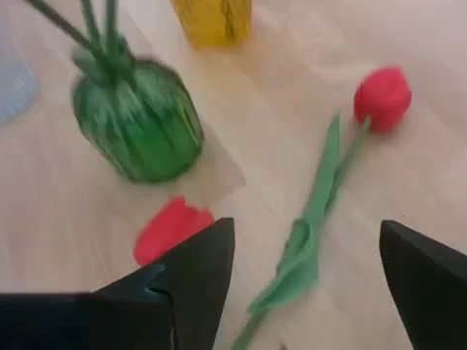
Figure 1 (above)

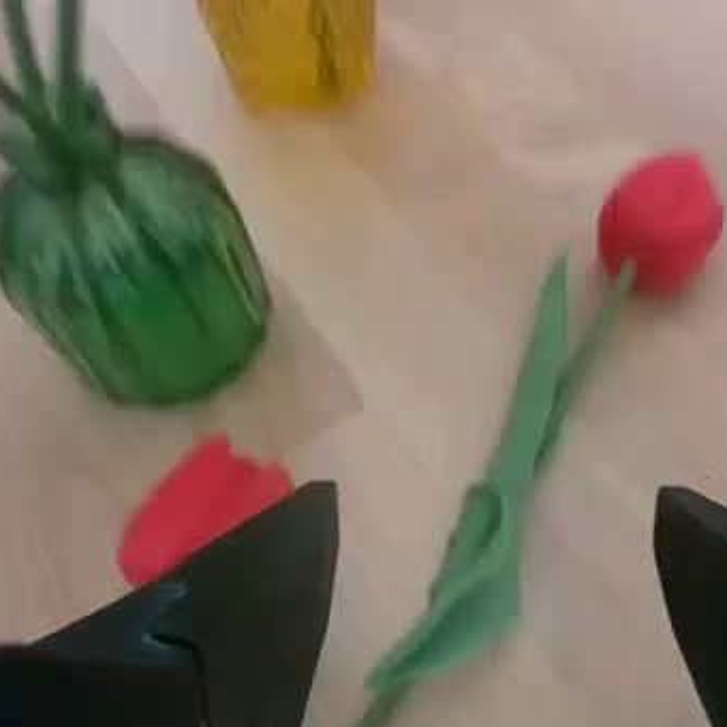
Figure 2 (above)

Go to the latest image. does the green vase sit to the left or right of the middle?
left

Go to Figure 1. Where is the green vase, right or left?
left

